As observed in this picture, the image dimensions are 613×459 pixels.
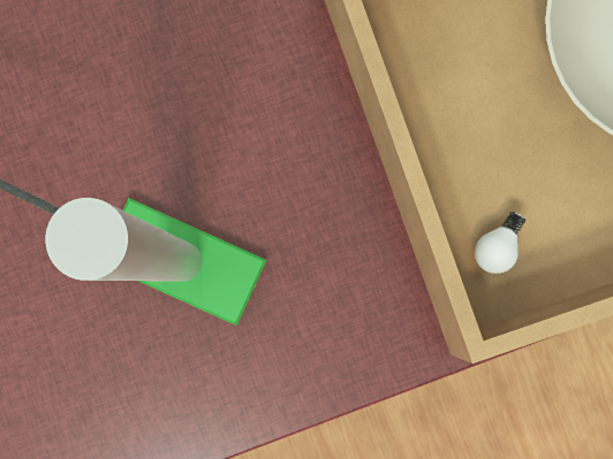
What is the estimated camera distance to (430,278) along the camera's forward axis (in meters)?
0.671

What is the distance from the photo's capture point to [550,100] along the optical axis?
27.87 inches

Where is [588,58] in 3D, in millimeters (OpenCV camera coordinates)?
(211, -129, 704)

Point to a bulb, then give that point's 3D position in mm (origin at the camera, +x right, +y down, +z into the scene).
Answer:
(500, 245), at (139, 12, 669)

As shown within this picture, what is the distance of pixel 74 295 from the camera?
2.257 ft

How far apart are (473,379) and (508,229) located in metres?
0.715

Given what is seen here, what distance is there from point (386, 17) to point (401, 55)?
0.031 m

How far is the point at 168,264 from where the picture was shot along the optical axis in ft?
1.528

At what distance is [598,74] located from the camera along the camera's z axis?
0.705m

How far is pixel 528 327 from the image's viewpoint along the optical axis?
0.625 m

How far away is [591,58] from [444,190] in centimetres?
14.8

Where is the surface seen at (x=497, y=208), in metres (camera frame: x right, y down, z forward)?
(0.143, -0.016, 0.701)

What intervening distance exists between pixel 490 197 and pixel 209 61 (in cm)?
23.8

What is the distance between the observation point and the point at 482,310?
69.7 centimetres

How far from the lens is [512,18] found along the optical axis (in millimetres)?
710
